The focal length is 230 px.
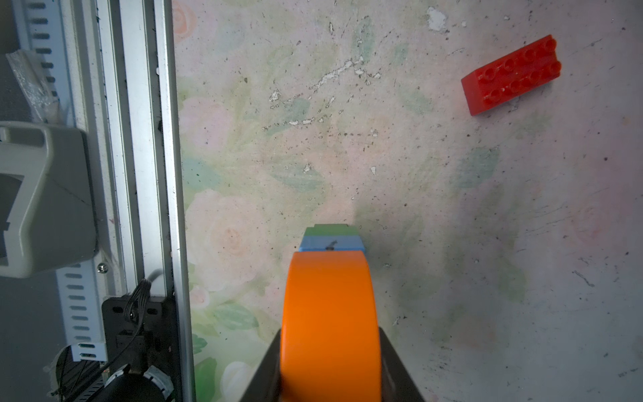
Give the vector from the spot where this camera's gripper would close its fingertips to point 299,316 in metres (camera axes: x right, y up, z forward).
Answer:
(-0.009, 0.017, -0.022)

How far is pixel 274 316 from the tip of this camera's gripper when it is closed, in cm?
16.5

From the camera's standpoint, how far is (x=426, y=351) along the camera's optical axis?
24.8 centimetres

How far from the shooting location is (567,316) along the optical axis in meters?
0.245

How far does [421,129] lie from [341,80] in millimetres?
86

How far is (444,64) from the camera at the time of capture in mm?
206

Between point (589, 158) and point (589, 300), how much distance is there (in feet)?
0.468

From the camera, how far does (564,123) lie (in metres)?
0.216

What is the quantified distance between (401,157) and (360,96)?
65 millimetres

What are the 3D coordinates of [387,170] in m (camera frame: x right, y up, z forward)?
(0.061, 0.033, 0.219)

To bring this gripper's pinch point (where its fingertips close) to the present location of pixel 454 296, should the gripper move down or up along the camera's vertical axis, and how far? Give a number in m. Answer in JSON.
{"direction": "down", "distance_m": 0.037}

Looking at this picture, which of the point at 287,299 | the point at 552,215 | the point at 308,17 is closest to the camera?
the point at 287,299

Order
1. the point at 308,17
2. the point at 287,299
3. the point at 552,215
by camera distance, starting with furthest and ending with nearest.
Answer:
the point at 552,215 > the point at 308,17 > the point at 287,299

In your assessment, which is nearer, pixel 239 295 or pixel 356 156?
pixel 356 156

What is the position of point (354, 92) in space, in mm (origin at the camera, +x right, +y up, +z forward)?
(28, 99, 208)

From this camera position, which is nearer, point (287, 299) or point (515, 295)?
point (287, 299)

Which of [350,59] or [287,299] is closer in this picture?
[287,299]

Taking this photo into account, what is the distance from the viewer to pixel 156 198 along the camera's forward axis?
0.729 ft

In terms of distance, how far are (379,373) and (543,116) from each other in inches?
10.69

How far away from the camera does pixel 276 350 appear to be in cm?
7.9

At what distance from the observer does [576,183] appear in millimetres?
224

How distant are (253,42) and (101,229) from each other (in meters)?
0.225

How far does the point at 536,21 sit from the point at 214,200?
0.334m

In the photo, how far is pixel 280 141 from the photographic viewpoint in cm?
21.4

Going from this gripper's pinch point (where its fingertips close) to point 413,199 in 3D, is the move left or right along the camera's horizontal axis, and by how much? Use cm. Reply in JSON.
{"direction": "right", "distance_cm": 8.7}

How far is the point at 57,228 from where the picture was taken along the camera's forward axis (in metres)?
0.194

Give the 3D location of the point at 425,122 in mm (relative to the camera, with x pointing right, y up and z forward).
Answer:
(96, 75, 213)
